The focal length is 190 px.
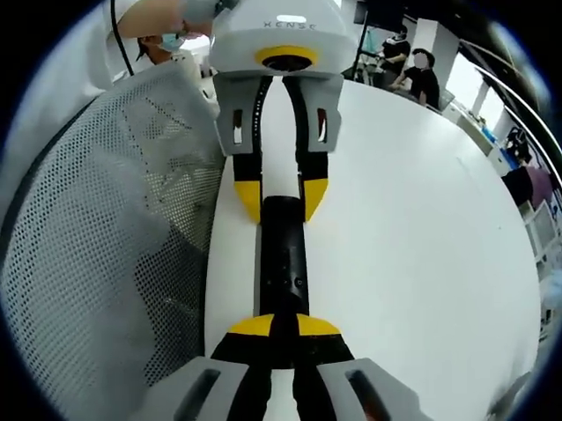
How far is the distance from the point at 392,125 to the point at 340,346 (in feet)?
1.50

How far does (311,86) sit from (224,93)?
62mm

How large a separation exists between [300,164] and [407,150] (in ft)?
0.94

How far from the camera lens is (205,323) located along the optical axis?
4.85 inches

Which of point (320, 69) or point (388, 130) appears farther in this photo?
point (388, 130)

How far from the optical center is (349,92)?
46.0 centimetres

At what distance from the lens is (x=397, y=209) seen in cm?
20.2

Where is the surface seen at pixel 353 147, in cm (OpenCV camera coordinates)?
(11.5, -10.2, 27.0)

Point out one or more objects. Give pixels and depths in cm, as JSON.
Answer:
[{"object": "remote", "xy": [282, 263], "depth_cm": 14.8}]

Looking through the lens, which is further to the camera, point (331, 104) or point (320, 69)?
point (331, 104)

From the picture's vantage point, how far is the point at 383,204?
205 mm

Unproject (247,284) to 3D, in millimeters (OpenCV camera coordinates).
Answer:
(-28, 62, 146)

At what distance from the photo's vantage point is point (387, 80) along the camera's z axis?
4.689 feet

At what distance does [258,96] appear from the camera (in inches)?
4.61

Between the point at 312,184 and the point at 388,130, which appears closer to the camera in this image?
the point at 312,184

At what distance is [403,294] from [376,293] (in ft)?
0.11

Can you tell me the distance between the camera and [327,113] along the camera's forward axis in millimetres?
123

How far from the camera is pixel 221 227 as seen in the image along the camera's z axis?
176mm
